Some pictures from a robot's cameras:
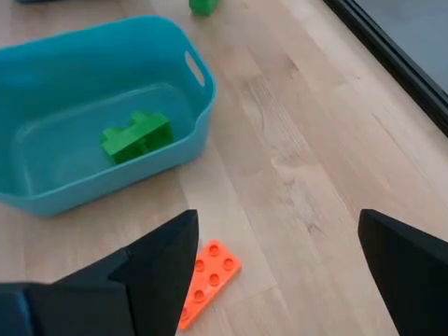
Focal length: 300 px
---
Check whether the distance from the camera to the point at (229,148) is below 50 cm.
Yes.
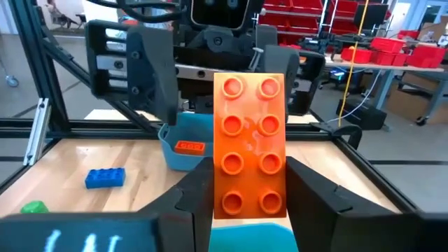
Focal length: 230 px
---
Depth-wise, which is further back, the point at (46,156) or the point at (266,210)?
The point at (46,156).
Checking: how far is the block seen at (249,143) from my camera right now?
10.0 cm.
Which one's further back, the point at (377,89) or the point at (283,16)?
The point at (283,16).
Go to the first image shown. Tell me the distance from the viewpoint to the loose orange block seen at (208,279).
22.8 cm.
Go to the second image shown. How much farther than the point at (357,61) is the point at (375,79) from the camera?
41.7 cm.
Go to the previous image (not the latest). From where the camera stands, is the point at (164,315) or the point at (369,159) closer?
The point at (164,315).
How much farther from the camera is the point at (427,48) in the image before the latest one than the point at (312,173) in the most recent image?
163.5 cm.
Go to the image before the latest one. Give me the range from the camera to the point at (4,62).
28.6 cm.
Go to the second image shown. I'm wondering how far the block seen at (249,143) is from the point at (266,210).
2.9 cm.
